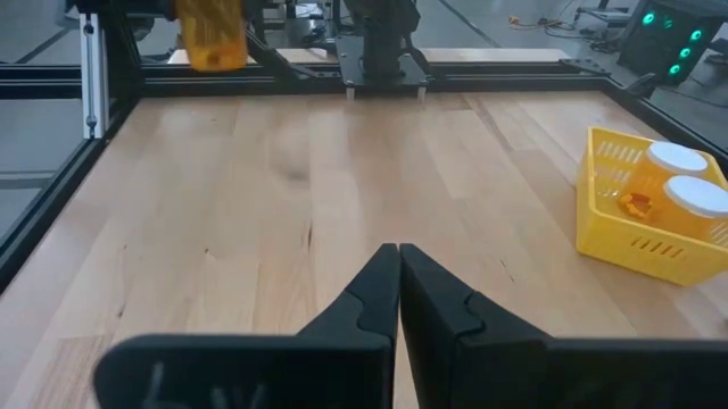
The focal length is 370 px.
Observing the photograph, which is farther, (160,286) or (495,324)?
(160,286)

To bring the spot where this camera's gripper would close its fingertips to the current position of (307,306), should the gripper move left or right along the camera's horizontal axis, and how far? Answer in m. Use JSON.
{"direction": "left", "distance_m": 0.052}

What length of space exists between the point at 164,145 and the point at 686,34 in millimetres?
3758

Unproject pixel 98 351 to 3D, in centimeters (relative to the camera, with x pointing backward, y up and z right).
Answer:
(-24.1, -10.0, -17.7)

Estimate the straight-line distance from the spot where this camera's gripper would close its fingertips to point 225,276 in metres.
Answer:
0.221

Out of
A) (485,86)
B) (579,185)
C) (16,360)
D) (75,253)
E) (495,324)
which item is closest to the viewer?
(495,324)

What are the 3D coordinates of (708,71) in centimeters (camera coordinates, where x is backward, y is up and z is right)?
(-315.0, 115.4, 303.5)

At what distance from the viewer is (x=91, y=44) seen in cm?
42.7

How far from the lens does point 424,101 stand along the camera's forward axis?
54.1 cm

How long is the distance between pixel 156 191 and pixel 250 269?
0.149 m

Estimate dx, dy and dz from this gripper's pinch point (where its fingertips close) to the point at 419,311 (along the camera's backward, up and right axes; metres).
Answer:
(0.029, -0.006, 0.002)

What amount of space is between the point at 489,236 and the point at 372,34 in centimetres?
33.5

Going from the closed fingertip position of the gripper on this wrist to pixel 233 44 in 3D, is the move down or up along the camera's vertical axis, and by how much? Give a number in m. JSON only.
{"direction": "up", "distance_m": 0.120}

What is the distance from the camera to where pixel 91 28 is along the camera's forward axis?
428mm

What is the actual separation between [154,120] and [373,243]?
341mm

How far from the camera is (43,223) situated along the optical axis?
32.2 centimetres

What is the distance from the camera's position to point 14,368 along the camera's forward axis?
0.230 m

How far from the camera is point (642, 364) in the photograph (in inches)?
1.26

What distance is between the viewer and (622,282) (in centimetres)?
30.5

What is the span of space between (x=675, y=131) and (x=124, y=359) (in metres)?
0.640

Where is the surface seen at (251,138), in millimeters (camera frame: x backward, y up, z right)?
(-443, 79, -135)

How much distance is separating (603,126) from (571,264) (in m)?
0.298

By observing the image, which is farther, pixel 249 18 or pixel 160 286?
pixel 160 286

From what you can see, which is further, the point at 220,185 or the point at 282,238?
the point at 220,185

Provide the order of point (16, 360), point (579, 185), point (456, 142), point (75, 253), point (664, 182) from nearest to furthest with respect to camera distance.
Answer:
1. point (16, 360)
2. point (75, 253)
3. point (664, 182)
4. point (579, 185)
5. point (456, 142)

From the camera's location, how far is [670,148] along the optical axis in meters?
0.337

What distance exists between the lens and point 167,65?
532mm
